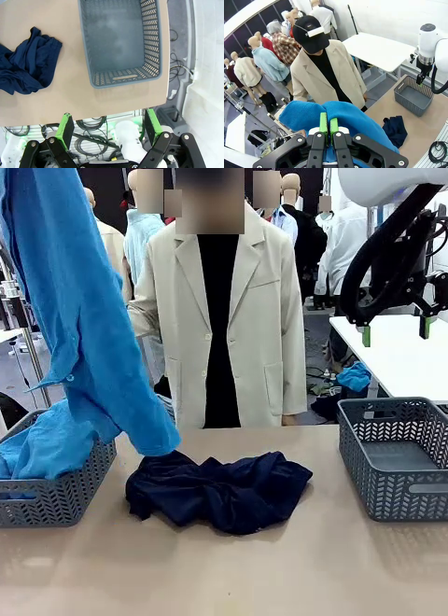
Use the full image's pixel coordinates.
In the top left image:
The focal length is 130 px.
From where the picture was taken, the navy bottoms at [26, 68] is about 38.5 cm away.
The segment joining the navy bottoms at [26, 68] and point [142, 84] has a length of 46.4 cm.
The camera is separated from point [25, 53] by 35.7 cm.
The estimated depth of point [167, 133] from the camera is 8.8 cm.
